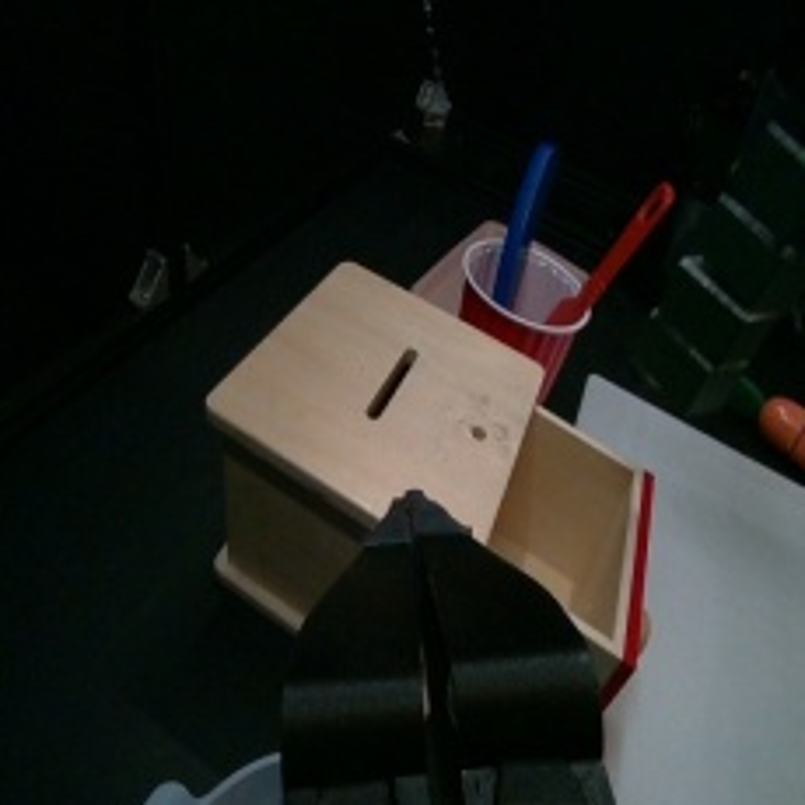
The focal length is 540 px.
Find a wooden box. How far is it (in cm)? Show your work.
Location: (365, 393)
Edges: (210, 422), (642, 513)
Size in pixels = sqrt((642 - 210)^2 + (513 - 422)^2) = 441 px
True size: about 20.6 cm
Depth = focal length * true size / size in pixels = 540 * 20.6 / 441 = 25.2 cm
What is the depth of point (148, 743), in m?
0.241
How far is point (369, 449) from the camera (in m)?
0.236
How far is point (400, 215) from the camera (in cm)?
61.3
